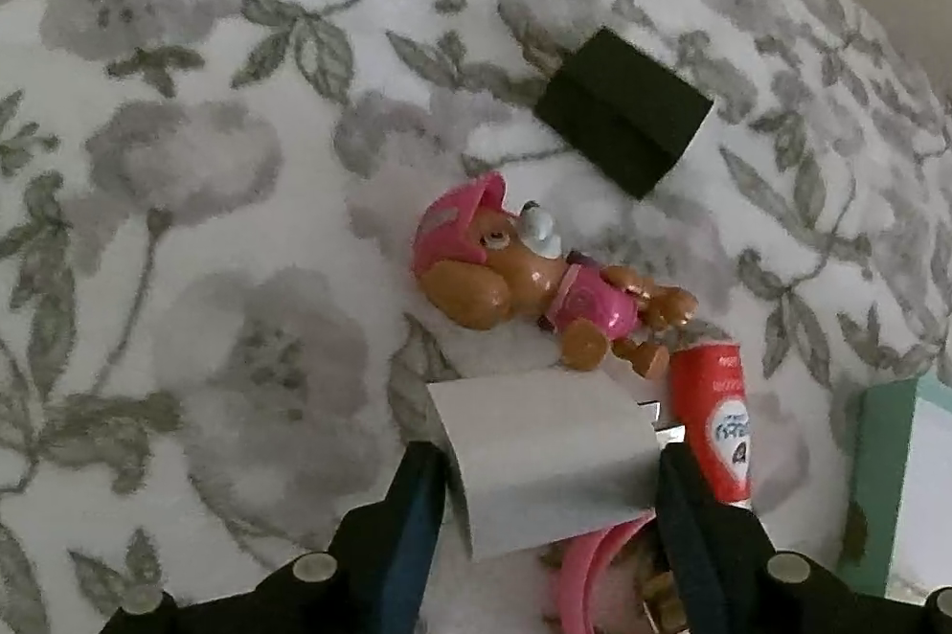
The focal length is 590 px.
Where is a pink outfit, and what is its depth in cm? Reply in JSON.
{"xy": [586, 295], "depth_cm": 15.5}
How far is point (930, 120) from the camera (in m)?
0.34
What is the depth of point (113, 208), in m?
0.14
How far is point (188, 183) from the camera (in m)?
0.15
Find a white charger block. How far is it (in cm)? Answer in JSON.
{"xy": [555, 451], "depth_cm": 11.4}
